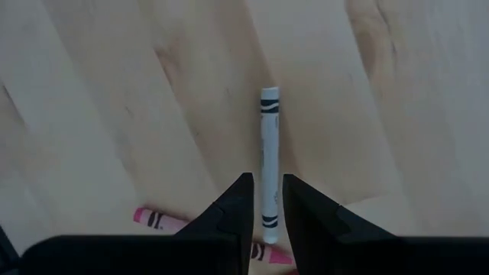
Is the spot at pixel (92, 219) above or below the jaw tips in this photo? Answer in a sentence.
In the photo, the spot at pixel (92, 219) is below the jaw tips.
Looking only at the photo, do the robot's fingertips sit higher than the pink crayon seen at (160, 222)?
Yes.
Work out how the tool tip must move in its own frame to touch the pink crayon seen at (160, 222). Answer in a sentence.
In the gripper's frame, the offset from the fingertips to the pink crayon seen at (160, 222) is 5.9 cm to the left, 3.8 cm down and 2.0 cm forward.
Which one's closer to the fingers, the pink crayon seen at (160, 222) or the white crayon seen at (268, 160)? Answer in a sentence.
In the comparison of the pink crayon seen at (160, 222) and the white crayon seen at (268, 160), the gripper's nearest is the white crayon.
